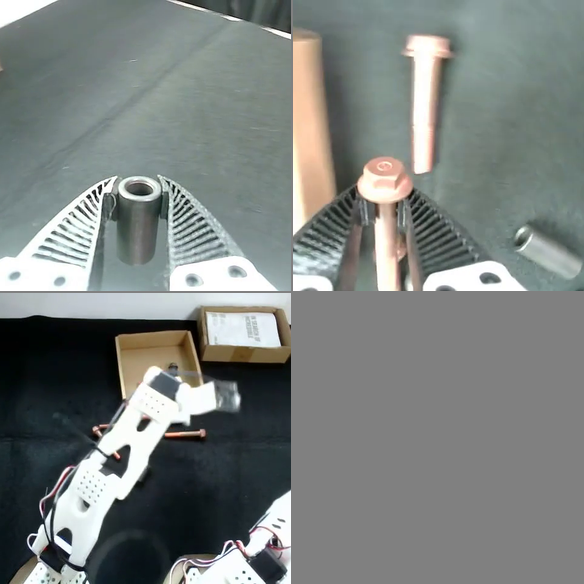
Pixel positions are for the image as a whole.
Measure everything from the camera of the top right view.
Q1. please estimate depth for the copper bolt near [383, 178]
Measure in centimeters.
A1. Roughly 11.2 cm

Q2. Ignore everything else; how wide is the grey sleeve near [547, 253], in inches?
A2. Roughly 0.7 in

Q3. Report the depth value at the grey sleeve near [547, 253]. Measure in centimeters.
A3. Roughly 16.9 cm

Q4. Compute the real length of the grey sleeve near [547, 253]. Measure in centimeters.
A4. Roughly 4.3 cm

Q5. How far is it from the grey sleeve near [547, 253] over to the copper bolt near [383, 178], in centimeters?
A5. Roughly 11.8 cm

